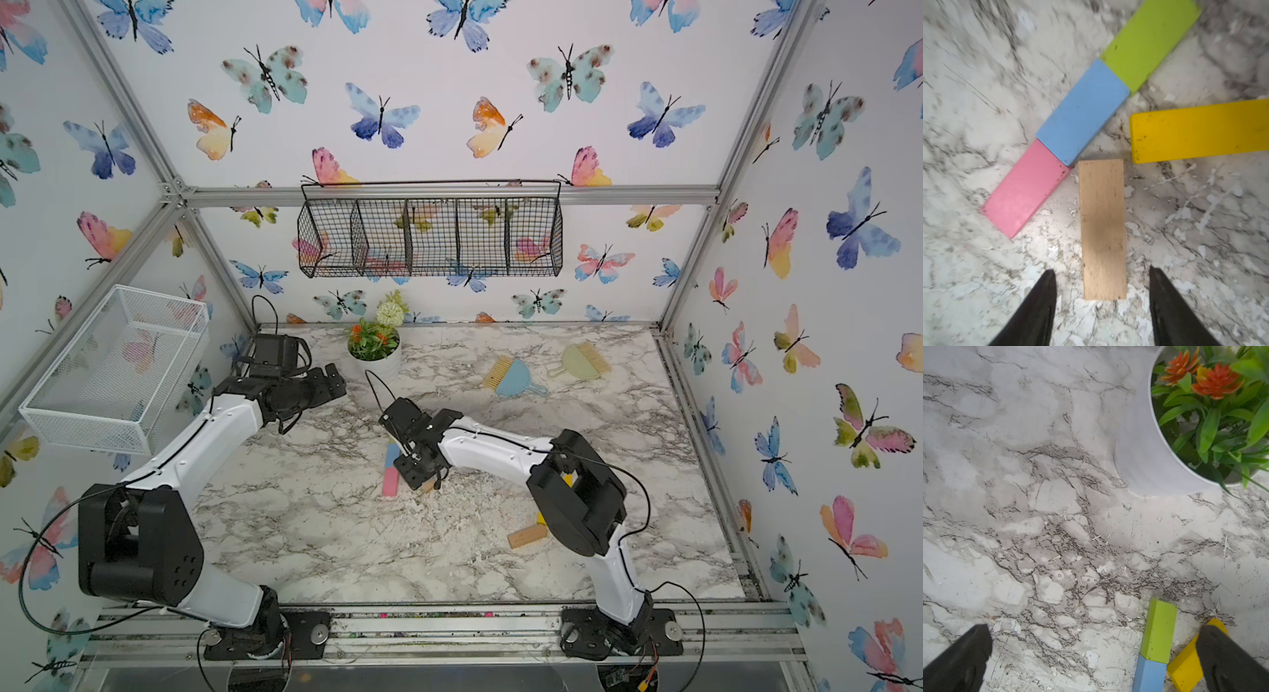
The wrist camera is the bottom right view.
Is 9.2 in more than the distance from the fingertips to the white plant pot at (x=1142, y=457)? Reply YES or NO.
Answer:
YES.
